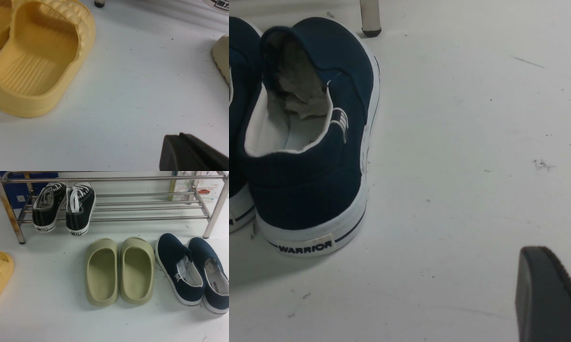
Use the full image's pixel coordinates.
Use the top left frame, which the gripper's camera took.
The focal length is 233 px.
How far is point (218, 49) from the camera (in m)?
0.419
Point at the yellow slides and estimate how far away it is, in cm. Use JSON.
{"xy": [34, 59], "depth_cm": 28.8}
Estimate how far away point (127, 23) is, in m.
0.445
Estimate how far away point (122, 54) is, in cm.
36.7
